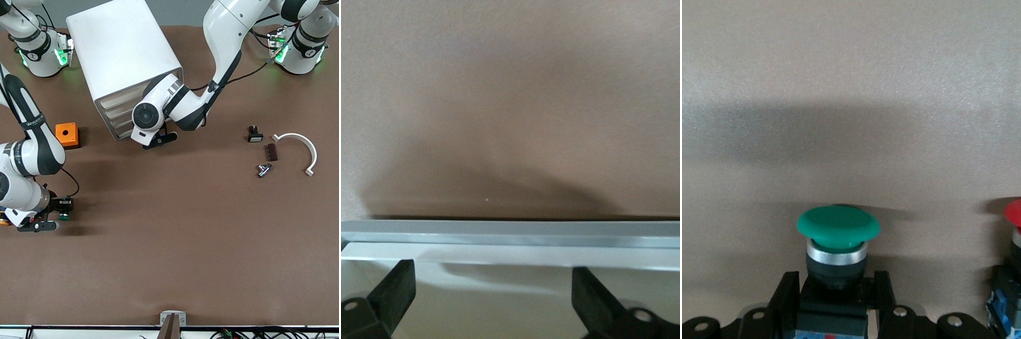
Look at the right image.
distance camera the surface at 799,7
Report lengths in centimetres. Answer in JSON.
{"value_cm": 14.7}
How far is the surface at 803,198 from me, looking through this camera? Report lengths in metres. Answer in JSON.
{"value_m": 0.165}
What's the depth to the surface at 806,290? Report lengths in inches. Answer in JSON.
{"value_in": 5.7}
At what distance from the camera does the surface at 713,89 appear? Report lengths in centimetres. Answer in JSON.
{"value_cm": 16.0}
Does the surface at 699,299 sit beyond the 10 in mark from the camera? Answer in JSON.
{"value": false}
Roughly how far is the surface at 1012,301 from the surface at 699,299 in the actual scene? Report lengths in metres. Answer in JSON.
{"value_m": 0.175}
